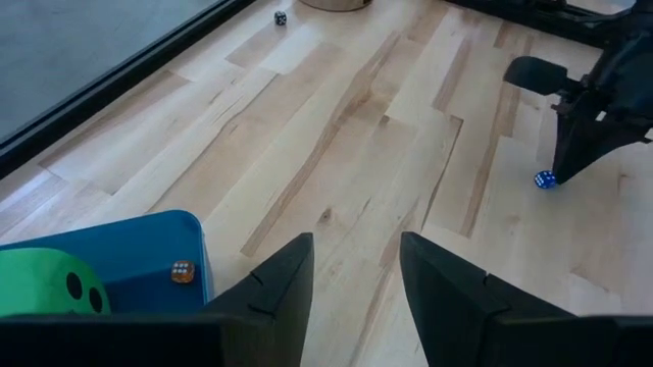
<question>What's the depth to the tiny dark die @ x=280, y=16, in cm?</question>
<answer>47.8</answer>
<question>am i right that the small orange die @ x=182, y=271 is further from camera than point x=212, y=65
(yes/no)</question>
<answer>no</answer>
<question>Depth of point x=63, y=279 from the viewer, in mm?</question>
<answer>191</answer>
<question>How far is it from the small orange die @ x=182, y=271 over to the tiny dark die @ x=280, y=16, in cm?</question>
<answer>38.8</answer>
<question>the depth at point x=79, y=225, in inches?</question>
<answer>11.1</answer>
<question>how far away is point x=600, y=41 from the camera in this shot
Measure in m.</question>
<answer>0.504</answer>
